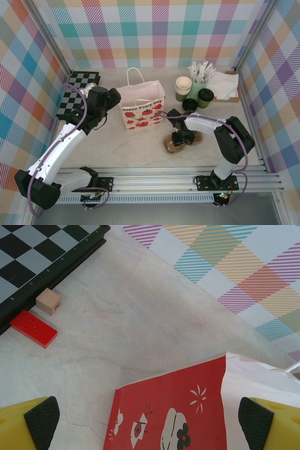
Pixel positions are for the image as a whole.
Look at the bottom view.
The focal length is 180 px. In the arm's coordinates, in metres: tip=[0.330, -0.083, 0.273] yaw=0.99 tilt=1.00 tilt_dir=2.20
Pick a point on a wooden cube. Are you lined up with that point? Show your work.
Wooden cube: at (49, 301)
Going straight down, the gripper lands at: (72, 420)
Gap right in the image: about -0.073 m
Gap up in the image: about 0.186 m
Image right, in the arm's axes = (cos(yaw), sin(yaw)) = (cos(0.99), sin(0.99)) = (0.549, 0.836)
Image up, in the arm's axes = (-sin(yaw), cos(yaw)) = (-0.836, 0.549)
Move = gap right * image right + gap up * image up = -0.073 * (0.549, 0.836) + 0.186 * (-0.836, 0.549) = (-0.196, 0.041) m
New position = tip + move = (0.330, -0.083) + (-0.196, 0.041) = (0.134, -0.042) m
Length of the move = sqrt((-0.196)^2 + 0.041^2) = 0.200 m
Lined up (within 0.02 m)? 0.200 >= 0.02, so no
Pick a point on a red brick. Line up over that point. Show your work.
Red brick: at (34, 328)
Going straight down, the gripper lands at: (72, 420)
Gap right in the image: about -0.085 m
Gap up in the image: about 0.137 m
Image right, in the arm's axes = (cos(yaw), sin(yaw)) = (cos(0.99), sin(0.99)) = (0.549, 0.836)
Image up, in the arm's axes = (-sin(yaw), cos(yaw)) = (-0.836, 0.549)
Move = gap right * image right + gap up * image up = -0.085 * (0.549, 0.836) + 0.137 * (-0.836, 0.549) = (-0.161, 0.004) m
New position = tip + move = (0.330, -0.083) + (-0.161, 0.004) = (0.169, -0.079) m
Length of the move = sqrt((-0.161)^2 + 0.004^2) = 0.161 m
Lined up already (within 0.02 m)? 0.161 >= 0.02, so no
